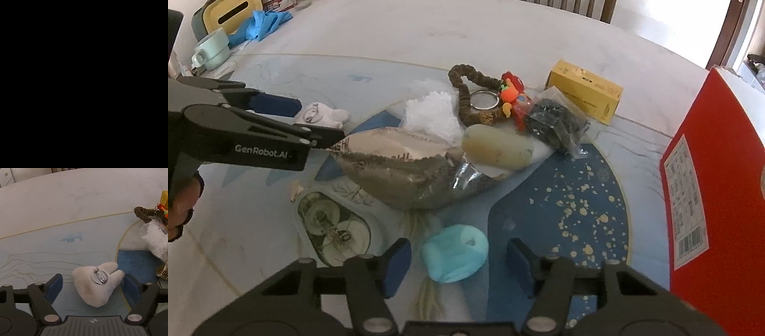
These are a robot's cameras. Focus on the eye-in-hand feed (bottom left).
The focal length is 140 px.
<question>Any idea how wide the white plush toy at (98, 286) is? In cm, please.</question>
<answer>about 4 cm</answer>
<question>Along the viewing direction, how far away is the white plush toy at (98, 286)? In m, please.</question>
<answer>about 0.13 m</answer>
